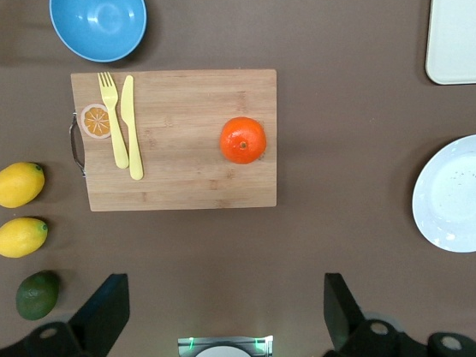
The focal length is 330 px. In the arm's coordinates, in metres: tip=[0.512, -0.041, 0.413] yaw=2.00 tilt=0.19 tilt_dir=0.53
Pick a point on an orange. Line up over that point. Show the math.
Orange: pixel (243, 139)
Where the gripper would land: (236, 132)
Error right in the image ≈ 0.010 m
Error up in the image ≈ -0.011 m
Image right, in the arm's axes = (cos(yaw), sin(yaw)) = (cos(2.00), sin(2.00)) = (-0.416, 0.909)
Image up, in the arm's axes = (-sin(yaw), cos(yaw)) = (-0.909, -0.416)
Move = error right × image right + error up × image up = 0.010 × (-0.416, 0.909) + (-0.011) × (-0.909, -0.416) = (0.006, 0.014) m
New position = tip + move = (0.512, -0.041) + (0.006, 0.014) = (0.518, -0.027) m
Distance to move = √(0.006² + 0.014²) = 0.015 m
Already lined up (within 0.02 m)? 0.015 < 0.02, so yes
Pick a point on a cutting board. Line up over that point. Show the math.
Cutting board: pixel (174, 139)
Where the gripper would land: (236, 132)
Error right in the image ≈ -0.105 m
Error up in the image ≈ -0.021 m
Image right, in the arm's axes = (cos(yaw), sin(yaw)) = (cos(2.00), sin(2.00)) = (-0.416, 0.909)
Image up, in the arm's axes = (-sin(yaw), cos(yaw)) = (-0.909, -0.416)
Move = error right × image right + error up × image up = -0.105 × (-0.416, 0.909) + (-0.021) × (-0.909, -0.416) = (0.063, -0.087) m
New position = tip + move = (0.512, -0.041) + (0.063, -0.087) = (0.575, -0.128) m
Distance to move = √(0.063² + (-0.087)²) = 0.107 m
Already lined up (within 0.02 m)? 0.107 ≥ 0.02, so no
